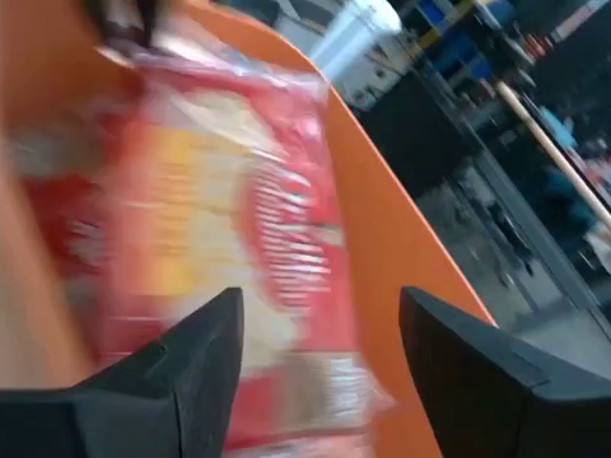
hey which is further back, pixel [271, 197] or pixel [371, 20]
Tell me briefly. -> Pixel [371, 20], it's more distant.
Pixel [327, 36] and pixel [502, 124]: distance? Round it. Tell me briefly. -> Just about 1.1 meters.
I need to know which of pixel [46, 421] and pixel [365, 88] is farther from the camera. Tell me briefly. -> Pixel [365, 88] is the farther one.
